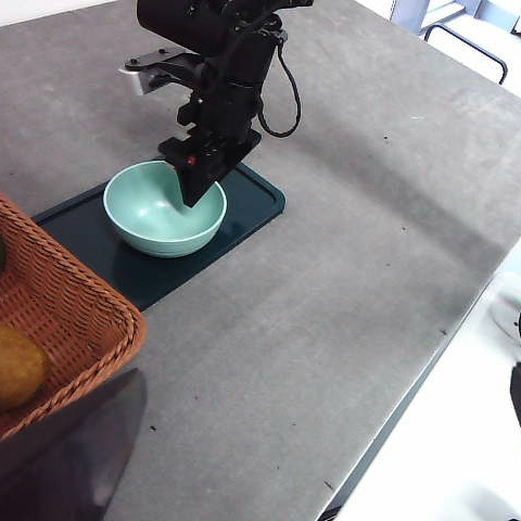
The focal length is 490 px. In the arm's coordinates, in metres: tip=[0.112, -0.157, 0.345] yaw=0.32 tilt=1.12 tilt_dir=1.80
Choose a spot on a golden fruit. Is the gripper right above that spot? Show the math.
Golden fruit: at (9, 366)
Going straight down, the gripper lands: below the image
Gap right in the image ≈ -0.201 m
Gap up in the image ≈ 0.139 m
Image right, in the arm's axes = (cos(yaw), sin(yaw)) = (cos(0.32), sin(0.32)) = (0.949, 0.315)
Image up, in the arm's axes = (-sin(yaw), cos(yaw)) = (-0.315, 0.949)
Move = gap right × image right + gap up × image up = -0.201 × (0.949, 0.315) + 0.139 × (-0.315, 0.949) = (-0.235, 0.069) m
Goal = tip + move = (0.112, -0.157) + (-0.235, 0.069) = (-0.123, -0.088) m
Length of the move = √((-0.235)² + 0.069²) = 0.245 m
Lined up (within 0.02 m)? 0.245 ≥ 0.02, so no
